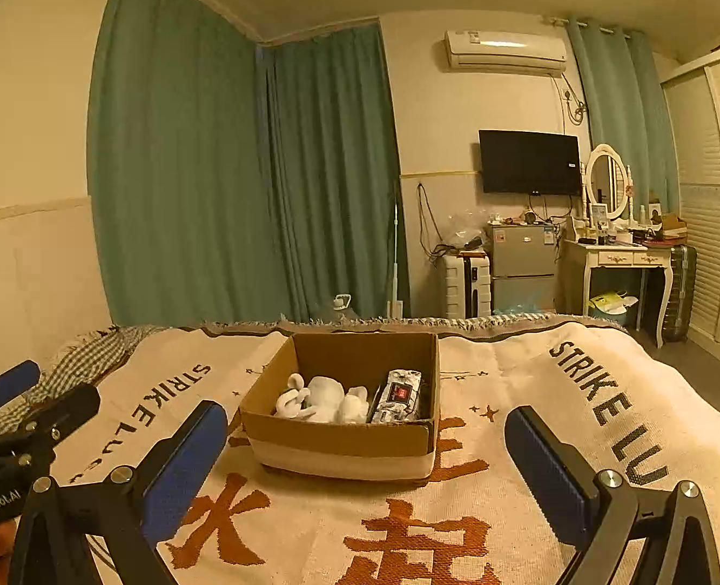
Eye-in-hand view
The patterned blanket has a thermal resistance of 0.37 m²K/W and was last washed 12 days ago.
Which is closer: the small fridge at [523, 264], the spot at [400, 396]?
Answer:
The spot at [400, 396], I think.
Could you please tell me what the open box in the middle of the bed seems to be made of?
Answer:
It seems to be made of brown cardboard.
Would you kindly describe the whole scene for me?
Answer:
This is a bedroom seen from above a bed or similar surface covered with a cream blanket bearing lettering and reddish-brown characters, with an open box resting on it. Green curtains hang behind, and a wall-mounted screen, an air conditioner, a suitcase and a white table with an oval mirror are along the far side. Black and blue gripper jaws are visible in the foreground.
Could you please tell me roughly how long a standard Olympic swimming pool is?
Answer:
A standard Olympic swimming pool is 50 metres long.
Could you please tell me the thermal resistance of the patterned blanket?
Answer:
0.37 m²K/W
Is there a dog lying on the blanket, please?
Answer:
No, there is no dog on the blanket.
